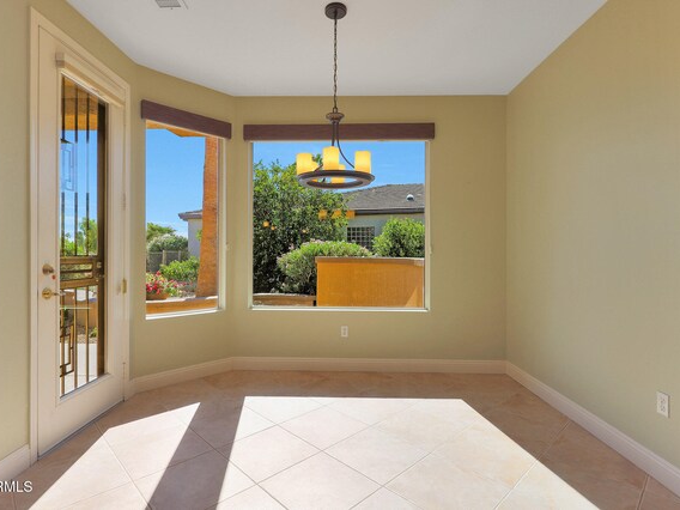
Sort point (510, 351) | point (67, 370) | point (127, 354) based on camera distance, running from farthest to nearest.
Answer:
point (510, 351) > point (127, 354) > point (67, 370)

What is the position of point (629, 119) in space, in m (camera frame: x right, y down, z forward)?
(1.69, -0.79, 2.16)

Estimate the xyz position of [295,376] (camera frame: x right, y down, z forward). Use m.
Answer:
(-0.43, 1.14, 3.37)

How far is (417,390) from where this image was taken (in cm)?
310

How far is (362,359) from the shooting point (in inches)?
140

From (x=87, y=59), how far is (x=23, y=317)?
68.0 inches

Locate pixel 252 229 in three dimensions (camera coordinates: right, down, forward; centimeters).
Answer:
(-89, -26, 358)

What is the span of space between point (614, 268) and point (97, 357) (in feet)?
11.6

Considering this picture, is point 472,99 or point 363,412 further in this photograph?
point 472,99

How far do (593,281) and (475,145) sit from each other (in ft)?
5.61

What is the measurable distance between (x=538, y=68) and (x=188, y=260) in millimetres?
3488

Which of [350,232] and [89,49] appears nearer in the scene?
[89,49]

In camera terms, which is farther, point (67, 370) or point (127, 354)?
point (127, 354)

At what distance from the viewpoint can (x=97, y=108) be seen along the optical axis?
8.38ft

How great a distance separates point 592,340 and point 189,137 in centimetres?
364

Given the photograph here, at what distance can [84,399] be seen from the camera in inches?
93.3

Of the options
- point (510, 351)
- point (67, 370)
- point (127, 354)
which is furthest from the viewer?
point (510, 351)

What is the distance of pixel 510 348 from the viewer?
3.50 metres

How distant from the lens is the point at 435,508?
1.67m

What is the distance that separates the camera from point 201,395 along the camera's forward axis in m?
2.91

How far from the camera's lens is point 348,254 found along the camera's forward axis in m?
3.84

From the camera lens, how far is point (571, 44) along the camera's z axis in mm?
2641

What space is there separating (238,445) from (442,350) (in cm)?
215
